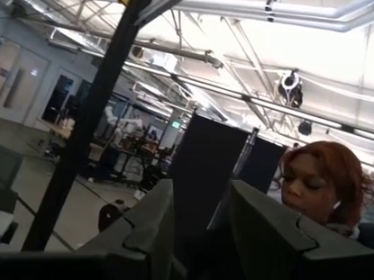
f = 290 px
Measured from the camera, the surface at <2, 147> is 191 centimeters away.
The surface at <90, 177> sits 603 centimeters from the camera.
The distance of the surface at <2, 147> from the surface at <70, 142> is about 168 centimeters.
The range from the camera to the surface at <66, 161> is 57 centimeters.
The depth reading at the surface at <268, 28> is 369 centimeters.
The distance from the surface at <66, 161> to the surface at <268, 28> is 366 centimeters.
